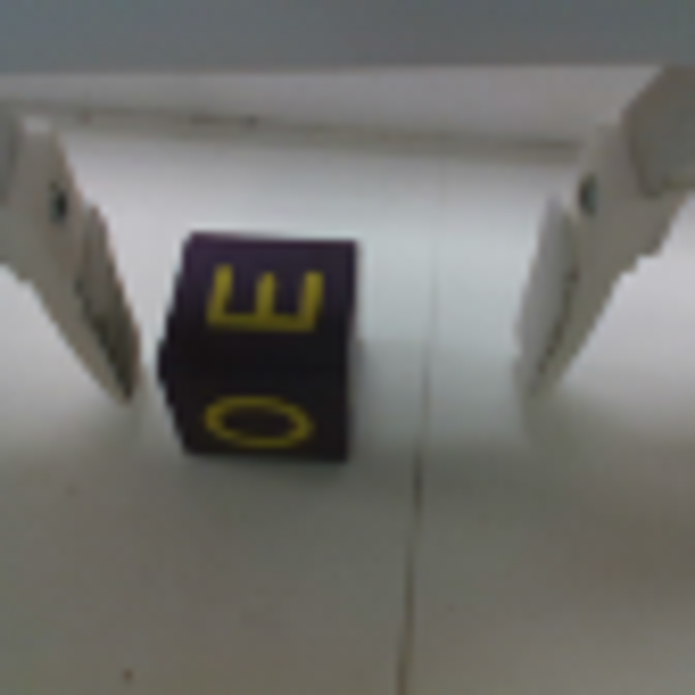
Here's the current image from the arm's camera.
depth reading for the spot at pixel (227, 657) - 16.3 centimeters.
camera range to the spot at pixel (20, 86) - 24.5 centimeters.
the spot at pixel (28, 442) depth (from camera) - 18.9 centimeters.
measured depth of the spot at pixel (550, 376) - 18.9 centimeters.
